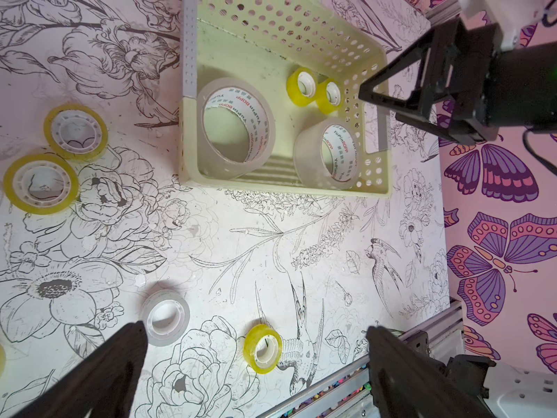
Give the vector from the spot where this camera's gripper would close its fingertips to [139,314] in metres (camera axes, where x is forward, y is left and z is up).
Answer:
(0.122, 0.126, -0.048)

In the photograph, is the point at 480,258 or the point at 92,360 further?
the point at 480,258

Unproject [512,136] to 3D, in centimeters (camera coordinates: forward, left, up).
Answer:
(57.8, -51.9, 15.3)

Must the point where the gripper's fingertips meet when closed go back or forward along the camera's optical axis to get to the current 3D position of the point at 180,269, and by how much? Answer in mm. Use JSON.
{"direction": "forward", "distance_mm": 155}

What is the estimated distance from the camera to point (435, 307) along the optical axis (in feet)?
1.957

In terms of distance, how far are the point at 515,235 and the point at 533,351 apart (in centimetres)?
23.5

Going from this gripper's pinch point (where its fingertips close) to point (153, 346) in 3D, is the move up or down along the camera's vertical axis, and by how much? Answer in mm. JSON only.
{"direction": "down", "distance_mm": 83}

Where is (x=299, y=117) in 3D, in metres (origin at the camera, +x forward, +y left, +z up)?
(0.361, -0.030, 0.131)

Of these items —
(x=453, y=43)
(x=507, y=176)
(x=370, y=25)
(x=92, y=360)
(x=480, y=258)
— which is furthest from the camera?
(x=480, y=258)

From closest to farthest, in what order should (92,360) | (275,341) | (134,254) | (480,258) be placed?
(92,360), (134,254), (275,341), (480,258)

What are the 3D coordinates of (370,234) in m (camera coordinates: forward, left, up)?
(0.460, -0.169, -0.044)

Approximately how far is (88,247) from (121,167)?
0.255ft

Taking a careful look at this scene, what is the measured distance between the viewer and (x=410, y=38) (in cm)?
59.4

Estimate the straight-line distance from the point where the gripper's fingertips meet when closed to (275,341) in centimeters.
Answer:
23.7

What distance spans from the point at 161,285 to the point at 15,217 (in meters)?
0.133

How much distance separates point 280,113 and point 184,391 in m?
0.345

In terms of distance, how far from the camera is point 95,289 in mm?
203

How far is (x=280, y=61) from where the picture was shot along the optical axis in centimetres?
34.1

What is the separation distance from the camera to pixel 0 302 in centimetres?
16.5

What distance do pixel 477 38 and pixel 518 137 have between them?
1.747 feet

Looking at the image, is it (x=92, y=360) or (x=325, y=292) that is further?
(x=325, y=292)

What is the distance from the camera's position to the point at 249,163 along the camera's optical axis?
0.250 meters

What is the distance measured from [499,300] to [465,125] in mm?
611

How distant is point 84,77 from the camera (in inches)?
8.01

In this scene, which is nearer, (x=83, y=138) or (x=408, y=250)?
(x=83, y=138)

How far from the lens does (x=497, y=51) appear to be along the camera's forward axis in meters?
0.198

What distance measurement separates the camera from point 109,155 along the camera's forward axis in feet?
0.702
